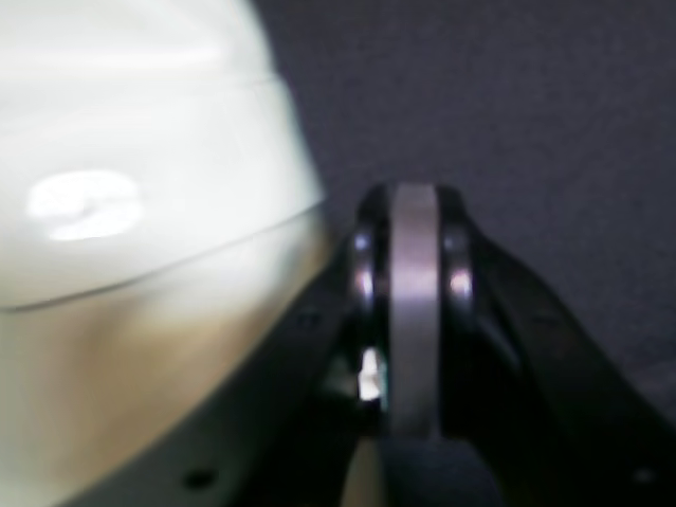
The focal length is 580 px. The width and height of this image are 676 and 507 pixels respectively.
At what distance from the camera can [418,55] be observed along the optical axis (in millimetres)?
163

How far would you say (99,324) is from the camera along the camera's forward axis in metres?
0.16

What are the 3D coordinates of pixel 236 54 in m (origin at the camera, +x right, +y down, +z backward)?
(-0.026, -0.053, -0.162)

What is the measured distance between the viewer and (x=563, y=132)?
0.16 meters

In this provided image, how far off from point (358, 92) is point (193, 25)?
0.04 meters

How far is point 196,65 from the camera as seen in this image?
159 mm

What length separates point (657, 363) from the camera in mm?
166

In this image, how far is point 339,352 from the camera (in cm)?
8.0

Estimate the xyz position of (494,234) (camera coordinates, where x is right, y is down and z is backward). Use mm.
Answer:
(46, -6, -166)

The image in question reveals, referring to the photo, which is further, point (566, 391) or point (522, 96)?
point (522, 96)

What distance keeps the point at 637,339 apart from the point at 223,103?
0.453 ft

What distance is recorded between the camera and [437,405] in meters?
0.09

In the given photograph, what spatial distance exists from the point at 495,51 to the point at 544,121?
24 mm

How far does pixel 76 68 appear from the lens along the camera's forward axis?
0.15 meters

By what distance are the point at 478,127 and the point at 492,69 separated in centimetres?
1.7

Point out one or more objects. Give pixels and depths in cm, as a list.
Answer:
- T-shirt [649, 148]: 16.2 cm

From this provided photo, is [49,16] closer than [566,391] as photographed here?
No

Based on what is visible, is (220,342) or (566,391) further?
(220,342)
